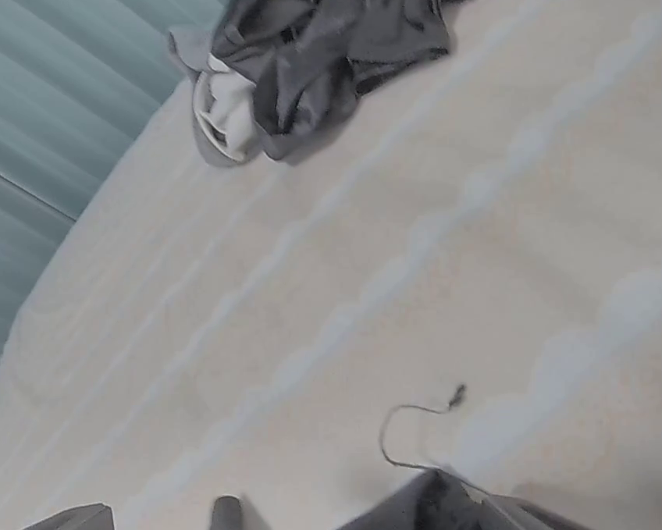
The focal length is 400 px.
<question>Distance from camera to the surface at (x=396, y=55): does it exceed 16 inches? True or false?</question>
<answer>false</answer>
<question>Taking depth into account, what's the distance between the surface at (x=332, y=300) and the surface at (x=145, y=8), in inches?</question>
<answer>57.9 inches</answer>
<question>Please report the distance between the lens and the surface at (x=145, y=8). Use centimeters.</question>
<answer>117.4 centimeters</answer>
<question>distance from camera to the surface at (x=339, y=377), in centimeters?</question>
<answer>15.9 centimeters</answer>
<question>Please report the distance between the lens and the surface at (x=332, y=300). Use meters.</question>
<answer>0.186 meters</answer>
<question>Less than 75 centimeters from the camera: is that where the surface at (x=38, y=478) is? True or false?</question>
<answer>true</answer>
